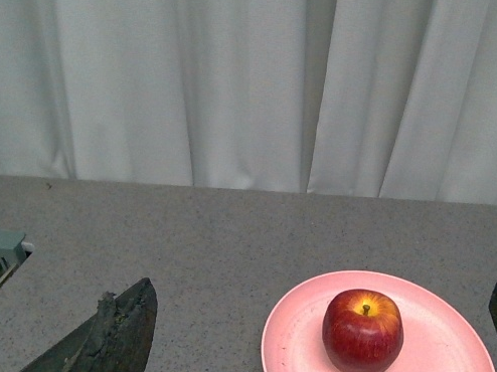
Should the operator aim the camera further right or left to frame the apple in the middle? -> right
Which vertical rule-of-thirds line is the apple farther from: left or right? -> left
